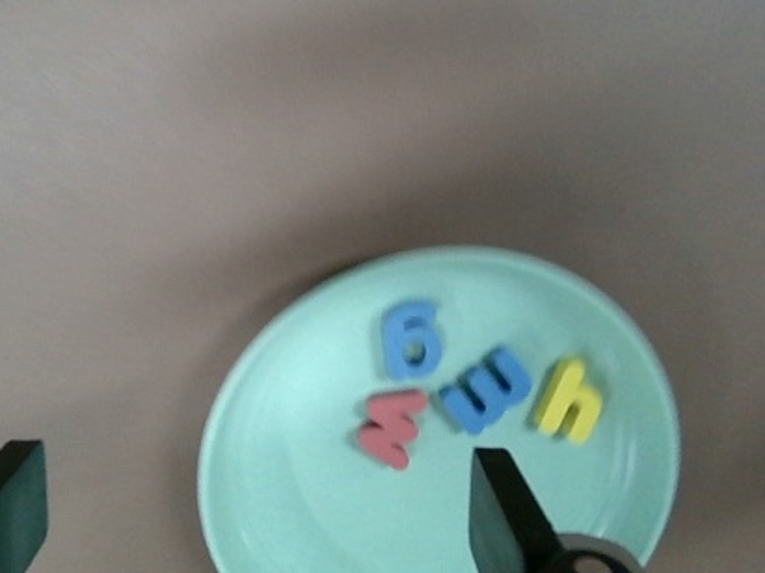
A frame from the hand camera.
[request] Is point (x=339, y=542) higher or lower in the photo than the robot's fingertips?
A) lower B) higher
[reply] A) lower
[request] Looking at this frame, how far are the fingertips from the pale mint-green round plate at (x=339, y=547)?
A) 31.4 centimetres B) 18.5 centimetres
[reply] B) 18.5 centimetres
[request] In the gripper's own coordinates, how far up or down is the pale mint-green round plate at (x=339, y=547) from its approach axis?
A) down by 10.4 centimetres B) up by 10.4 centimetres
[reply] A) down by 10.4 centimetres
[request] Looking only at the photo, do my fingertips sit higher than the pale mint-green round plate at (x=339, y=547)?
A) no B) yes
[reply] B) yes
